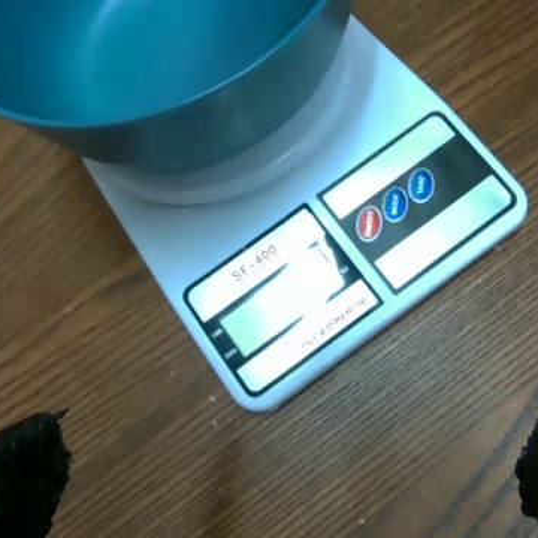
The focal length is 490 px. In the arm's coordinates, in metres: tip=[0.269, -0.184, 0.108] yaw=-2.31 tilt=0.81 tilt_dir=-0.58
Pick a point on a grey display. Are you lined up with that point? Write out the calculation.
Grey display: at (278, 305)
Going straight down, the gripper lands at: (344, 443)
Gap right in the picture ≈ -0.025 m
Gap up in the picture ≈ 0.054 m
Picture right, in the arm's axes = (cos(yaw), sin(yaw)) = (cos(-2.31), sin(-2.31)) = (-0.674, -0.739)
Picture up, in the arm's axes = (-sin(yaw), cos(yaw)) = (0.739, -0.674)
Move = gap right · picture right + gap up · picture up = -0.025 · (-0.674, -0.739) + 0.054 · (0.739, -0.674) = (0.057, -0.018) m
Goal = tip + move = (0.269, -0.184) + (0.057, -0.018) = (0.326, -0.202) m
Distance to move = √(0.057² + (-0.018)²) = 0.060 m
Lined up (within 0.02 m)? 0.060 ≥ 0.02, so no
